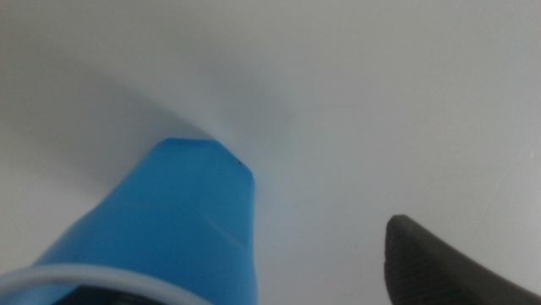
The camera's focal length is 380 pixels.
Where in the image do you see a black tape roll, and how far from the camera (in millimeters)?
No black tape roll in this image
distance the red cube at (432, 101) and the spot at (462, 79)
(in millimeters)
No red cube in this image
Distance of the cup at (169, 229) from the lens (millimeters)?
About 110 mm
